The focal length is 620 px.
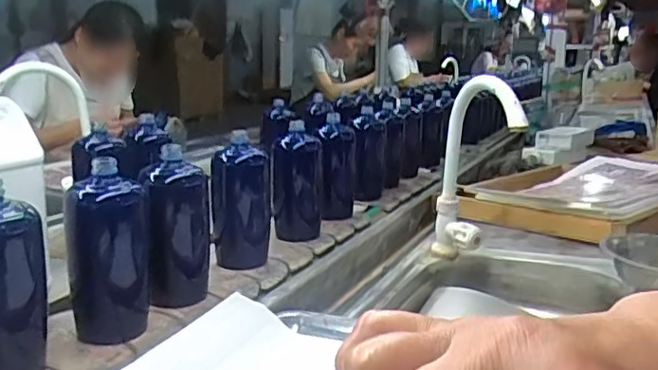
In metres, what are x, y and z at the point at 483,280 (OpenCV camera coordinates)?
(0.253, 0.157, 1.026)

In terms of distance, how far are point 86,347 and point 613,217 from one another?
0.841 m

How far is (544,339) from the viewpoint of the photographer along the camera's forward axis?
0.570 feet

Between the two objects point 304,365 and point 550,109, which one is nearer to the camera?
point 304,365

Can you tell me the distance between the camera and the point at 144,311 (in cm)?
71.3

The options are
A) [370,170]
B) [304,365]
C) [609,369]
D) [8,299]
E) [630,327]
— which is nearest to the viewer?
[609,369]

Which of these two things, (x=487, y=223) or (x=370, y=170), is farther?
(x=370, y=170)

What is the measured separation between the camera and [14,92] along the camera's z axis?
1794 millimetres

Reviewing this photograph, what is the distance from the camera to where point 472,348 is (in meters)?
0.179

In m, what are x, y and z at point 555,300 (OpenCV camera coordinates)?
(0.358, 0.183, 0.989)

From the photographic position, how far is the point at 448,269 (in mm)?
1004

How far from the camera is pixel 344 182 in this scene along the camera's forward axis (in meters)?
1.237

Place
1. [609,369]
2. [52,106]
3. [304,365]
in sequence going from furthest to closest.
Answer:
[52,106]
[304,365]
[609,369]

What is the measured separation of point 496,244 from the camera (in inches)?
42.94

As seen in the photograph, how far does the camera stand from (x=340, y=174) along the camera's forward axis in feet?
4.020

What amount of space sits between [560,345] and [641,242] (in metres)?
0.806

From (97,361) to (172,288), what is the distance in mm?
152

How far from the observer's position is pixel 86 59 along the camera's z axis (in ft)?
6.282

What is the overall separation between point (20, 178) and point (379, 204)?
769mm

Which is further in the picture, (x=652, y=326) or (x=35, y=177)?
(x=35, y=177)

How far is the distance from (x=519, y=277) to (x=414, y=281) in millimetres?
191

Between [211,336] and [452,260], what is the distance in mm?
523

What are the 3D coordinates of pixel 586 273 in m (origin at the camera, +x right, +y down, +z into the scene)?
(0.395, 0.136, 0.957)
